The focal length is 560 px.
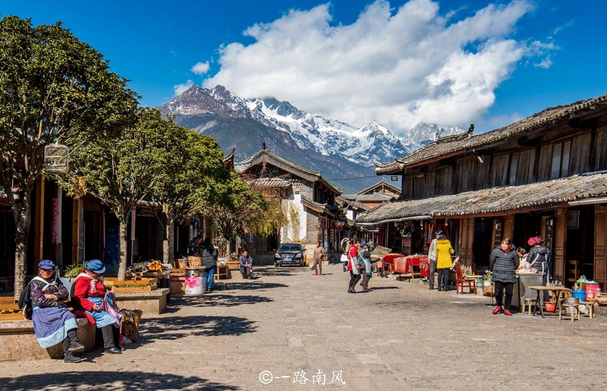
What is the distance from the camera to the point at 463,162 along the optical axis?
78.5ft

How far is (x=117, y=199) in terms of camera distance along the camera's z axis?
13.0 m

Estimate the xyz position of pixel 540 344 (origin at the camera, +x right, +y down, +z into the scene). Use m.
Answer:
(3.62, 2.27, 8.62)

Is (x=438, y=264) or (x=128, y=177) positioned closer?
(x=128, y=177)

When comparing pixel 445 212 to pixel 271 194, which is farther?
pixel 271 194

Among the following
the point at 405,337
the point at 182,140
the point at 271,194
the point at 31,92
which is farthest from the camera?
the point at 271,194

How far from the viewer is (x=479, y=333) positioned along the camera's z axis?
962cm

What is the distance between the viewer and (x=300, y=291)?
17.7 meters

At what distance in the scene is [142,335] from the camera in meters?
9.12

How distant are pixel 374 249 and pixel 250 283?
9281mm

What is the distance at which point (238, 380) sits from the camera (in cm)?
645

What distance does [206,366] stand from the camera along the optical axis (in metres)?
7.09

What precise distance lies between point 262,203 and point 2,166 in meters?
21.3

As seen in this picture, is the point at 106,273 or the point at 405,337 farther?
the point at 106,273

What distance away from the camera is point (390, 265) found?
24.2m

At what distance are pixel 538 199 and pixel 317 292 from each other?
6.94 metres

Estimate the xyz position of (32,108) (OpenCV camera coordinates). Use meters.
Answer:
(-3.72, -1.20, 7.75)

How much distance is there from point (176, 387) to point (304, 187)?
36234 millimetres

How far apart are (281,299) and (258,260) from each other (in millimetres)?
24902

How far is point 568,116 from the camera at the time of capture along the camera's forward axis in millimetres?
14852

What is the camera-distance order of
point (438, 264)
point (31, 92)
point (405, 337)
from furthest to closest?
point (438, 264), point (405, 337), point (31, 92)

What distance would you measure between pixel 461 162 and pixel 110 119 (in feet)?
60.5

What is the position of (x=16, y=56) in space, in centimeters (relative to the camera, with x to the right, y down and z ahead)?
(-391, -189, 767)
